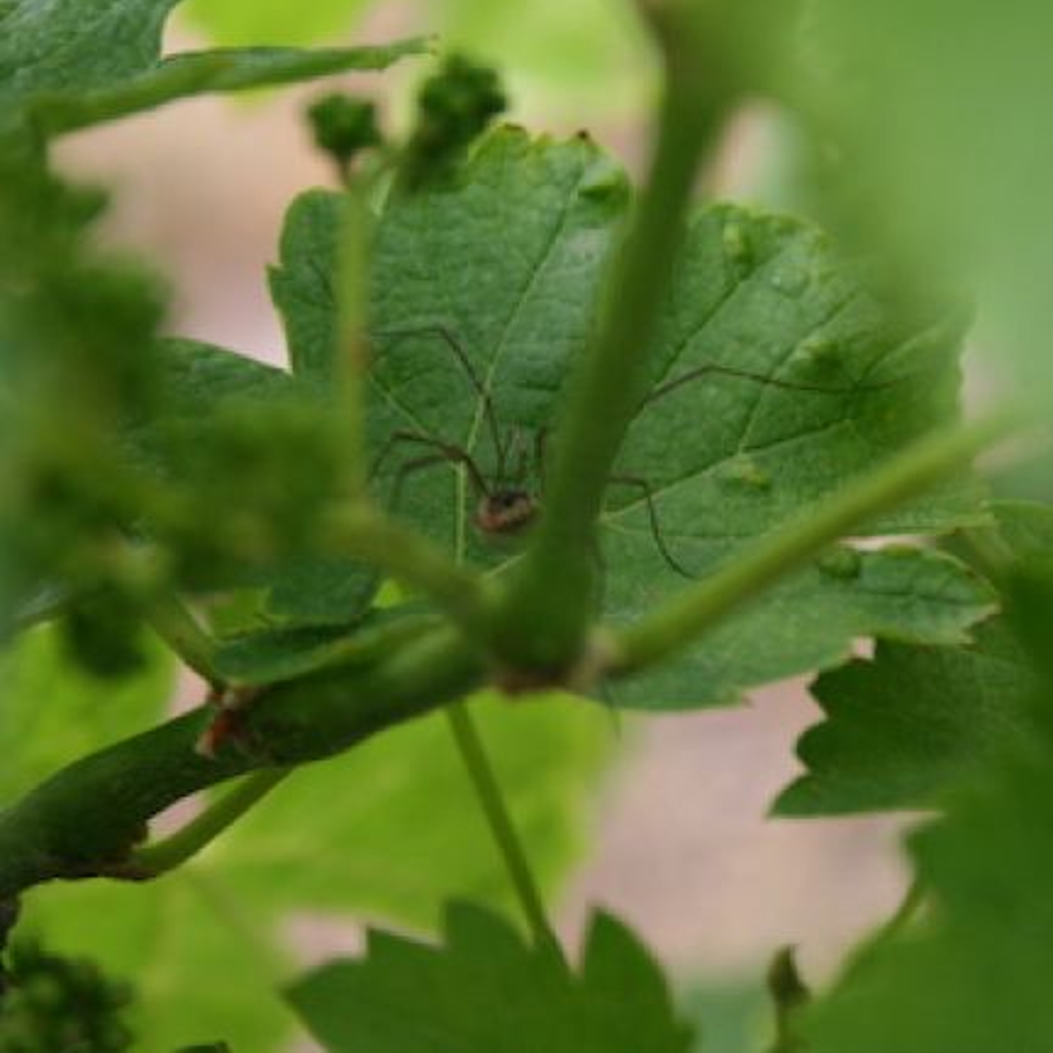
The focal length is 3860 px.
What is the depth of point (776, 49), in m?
0.280
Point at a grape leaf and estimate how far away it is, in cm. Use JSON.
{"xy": [683, 442], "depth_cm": 38.7}
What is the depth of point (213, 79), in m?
0.346
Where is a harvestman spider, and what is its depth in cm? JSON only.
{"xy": [510, 486], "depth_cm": 38.4}
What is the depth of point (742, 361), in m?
0.391
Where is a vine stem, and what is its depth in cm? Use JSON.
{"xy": [803, 539], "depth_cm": 30.9}
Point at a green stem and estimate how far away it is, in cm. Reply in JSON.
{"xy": [608, 396], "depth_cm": 30.0}
